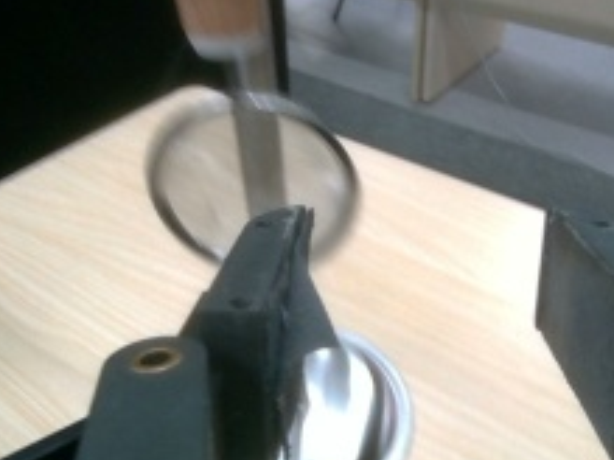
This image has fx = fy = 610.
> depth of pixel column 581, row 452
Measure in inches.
Roughly 14.0 in.
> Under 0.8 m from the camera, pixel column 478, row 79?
No.
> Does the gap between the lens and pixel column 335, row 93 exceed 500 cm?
No.
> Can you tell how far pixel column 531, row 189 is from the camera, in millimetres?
Roughly 1609 mm.
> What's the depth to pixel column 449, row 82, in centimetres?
Roughly 200.3 cm.
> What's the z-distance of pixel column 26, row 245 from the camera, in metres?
Roughly 0.542 m.
